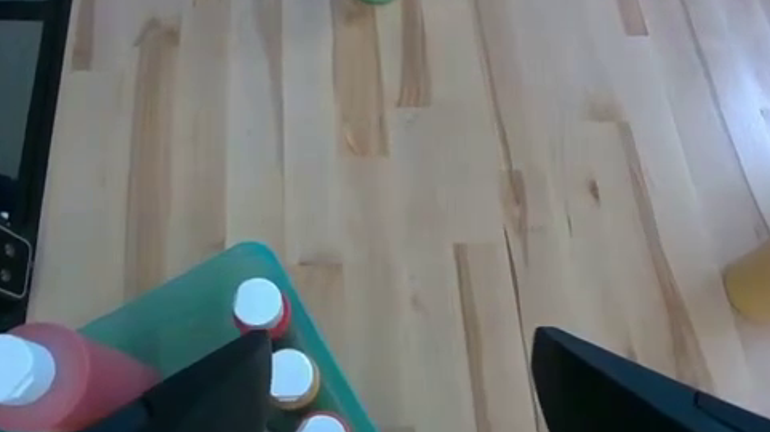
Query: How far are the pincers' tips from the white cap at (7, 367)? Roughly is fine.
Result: I'd put it at 18 cm.
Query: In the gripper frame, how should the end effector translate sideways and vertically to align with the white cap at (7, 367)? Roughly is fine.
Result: Aligning the claw with the white cap at (7, 367) in the gripper frame takes 15 cm to the left and 5 cm down.
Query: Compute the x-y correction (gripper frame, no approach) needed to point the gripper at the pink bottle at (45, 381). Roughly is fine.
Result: The gripper should go 15 cm to the left and 7 cm down.
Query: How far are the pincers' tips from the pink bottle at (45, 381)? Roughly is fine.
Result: I'd put it at 18 cm.
